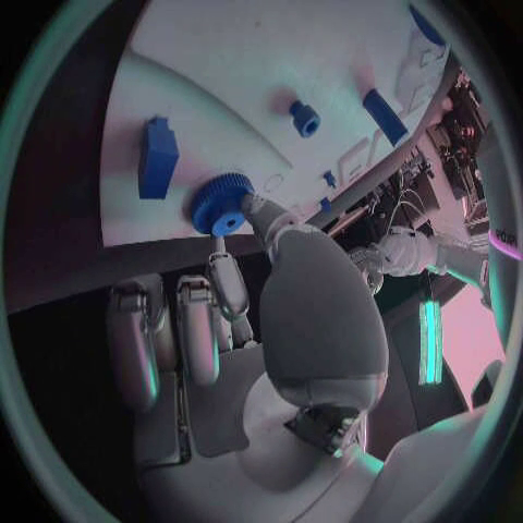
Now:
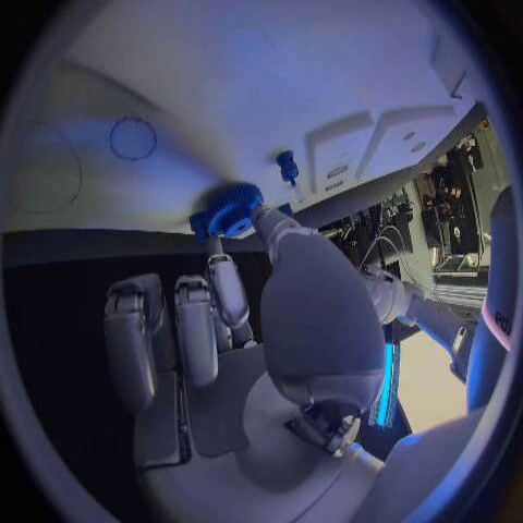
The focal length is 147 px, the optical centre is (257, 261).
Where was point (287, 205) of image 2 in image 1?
[325, 198]
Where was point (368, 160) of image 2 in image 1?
[374, 154]
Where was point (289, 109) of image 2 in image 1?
[332, 153]
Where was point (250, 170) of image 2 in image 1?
[311, 183]
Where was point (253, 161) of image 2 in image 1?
[313, 179]
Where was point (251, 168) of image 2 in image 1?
[312, 182]
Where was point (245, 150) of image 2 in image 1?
[311, 175]
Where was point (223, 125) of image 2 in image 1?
[306, 167]
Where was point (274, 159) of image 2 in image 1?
[323, 174]
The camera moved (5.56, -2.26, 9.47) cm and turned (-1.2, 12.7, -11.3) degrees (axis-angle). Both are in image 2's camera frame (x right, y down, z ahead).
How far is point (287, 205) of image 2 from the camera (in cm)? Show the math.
Match in image 1: (325, 198)
Lens distortion: too large to triangulate
Depth by eye ≈ 20.3 cm
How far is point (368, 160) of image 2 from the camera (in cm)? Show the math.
Match in image 1: (374, 154)
Lens distortion: too large to triangulate
Depth by eye ≈ 11.8 cm
